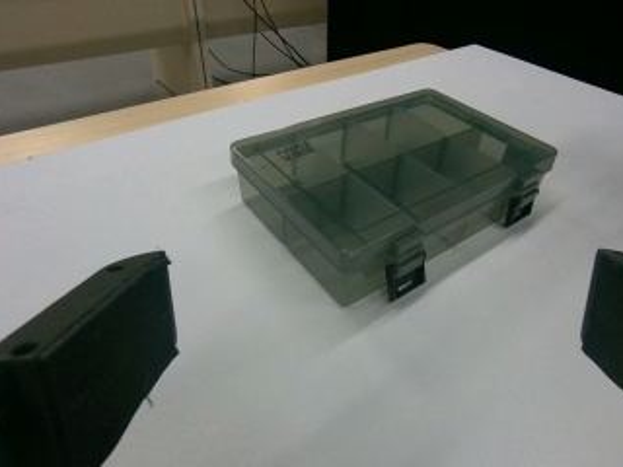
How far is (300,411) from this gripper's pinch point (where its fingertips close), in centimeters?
11.6

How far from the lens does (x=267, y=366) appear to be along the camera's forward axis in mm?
215

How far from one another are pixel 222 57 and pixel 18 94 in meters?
0.966

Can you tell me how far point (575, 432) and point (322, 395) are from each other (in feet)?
0.394

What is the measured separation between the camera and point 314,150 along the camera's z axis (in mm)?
290

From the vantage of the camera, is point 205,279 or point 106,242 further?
point 106,242

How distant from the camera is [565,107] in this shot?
1.530 ft

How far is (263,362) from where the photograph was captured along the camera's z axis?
0.711 feet

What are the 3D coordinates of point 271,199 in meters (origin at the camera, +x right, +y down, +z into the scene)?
(-0.024, -0.021, 0.260)

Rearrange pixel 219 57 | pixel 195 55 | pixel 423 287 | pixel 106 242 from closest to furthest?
pixel 423 287, pixel 106 242, pixel 195 55, pixel 219 57

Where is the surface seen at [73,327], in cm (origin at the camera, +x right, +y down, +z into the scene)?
(-3.5, 1.4, 6.5)

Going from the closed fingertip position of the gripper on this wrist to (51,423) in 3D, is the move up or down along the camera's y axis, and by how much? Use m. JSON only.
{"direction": "down", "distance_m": 0.019}

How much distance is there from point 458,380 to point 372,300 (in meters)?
0.065

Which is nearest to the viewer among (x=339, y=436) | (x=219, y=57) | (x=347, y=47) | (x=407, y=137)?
(x=339, y=436)

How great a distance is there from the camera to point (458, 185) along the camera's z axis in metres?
0.259

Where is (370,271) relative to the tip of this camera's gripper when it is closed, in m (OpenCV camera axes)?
(0.014, 0.013, 0.116)

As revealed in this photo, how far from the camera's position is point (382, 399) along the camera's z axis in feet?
0.659

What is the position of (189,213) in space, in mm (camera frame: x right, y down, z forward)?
(-86, -15, 309)

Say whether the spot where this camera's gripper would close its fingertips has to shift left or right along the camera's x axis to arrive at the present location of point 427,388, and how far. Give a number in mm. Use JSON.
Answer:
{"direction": "right", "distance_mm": 39}

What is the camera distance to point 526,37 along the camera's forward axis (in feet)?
3.200

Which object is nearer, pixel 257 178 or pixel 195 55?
pixel 257 178

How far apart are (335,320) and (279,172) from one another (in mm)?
99

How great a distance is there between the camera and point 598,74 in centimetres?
83.8

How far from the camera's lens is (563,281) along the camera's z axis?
0.853ft

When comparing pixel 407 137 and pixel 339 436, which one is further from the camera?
pixel 407 137

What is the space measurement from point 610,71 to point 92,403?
1.046 meters

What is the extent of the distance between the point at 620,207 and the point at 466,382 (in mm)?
229
